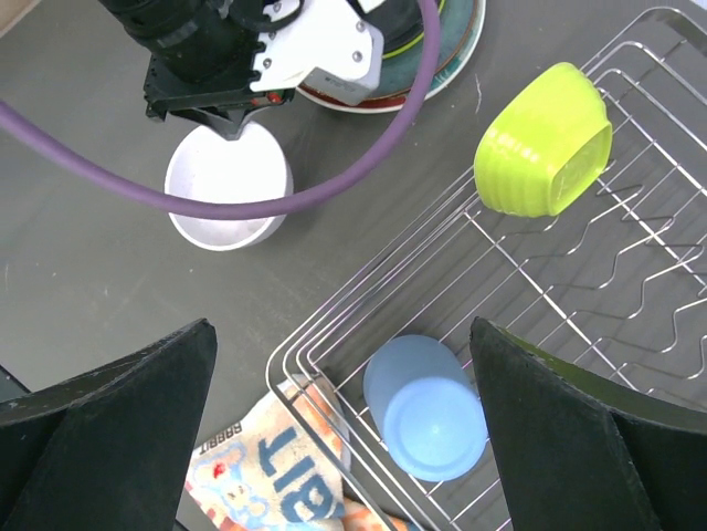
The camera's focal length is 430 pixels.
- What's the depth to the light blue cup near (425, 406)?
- 9.9 in.
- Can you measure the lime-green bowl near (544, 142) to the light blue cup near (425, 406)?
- 7.1 in.
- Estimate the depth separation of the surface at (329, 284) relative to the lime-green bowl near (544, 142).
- 5.6 in.
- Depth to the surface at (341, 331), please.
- 16.2 in.
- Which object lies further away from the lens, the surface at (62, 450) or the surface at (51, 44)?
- The surface at (51, 44).
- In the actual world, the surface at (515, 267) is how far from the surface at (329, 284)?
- 6.9 in.
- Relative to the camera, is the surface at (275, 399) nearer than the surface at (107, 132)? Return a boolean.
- True
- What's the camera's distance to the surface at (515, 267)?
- 15.9 in.
